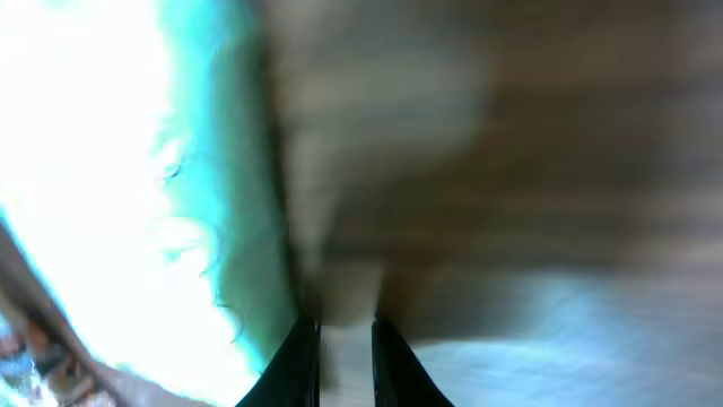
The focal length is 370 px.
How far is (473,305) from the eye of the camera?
0.273 ft

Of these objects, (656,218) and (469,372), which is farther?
(469,372)

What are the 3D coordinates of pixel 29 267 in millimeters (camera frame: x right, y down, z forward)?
(-135, 27, 149)

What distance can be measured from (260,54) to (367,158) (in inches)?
1.18

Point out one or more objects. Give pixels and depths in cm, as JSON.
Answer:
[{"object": "packet", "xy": [102, 193], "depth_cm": 10.0}]

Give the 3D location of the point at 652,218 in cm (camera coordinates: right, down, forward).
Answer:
(5.1, 0.3, 6.2)

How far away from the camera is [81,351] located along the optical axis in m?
0.168

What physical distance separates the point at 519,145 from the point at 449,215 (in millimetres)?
19

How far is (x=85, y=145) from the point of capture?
0.094 m

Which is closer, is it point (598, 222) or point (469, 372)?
point (598, 222)

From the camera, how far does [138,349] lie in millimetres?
131

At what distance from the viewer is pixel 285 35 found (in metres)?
0.070

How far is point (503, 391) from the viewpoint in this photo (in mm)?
92

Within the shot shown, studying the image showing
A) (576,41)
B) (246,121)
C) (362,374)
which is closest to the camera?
(576,41)

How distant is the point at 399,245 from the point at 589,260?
37 mm

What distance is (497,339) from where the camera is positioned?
85 mm

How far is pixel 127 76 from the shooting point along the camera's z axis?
79mm

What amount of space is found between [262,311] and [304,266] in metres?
0.018
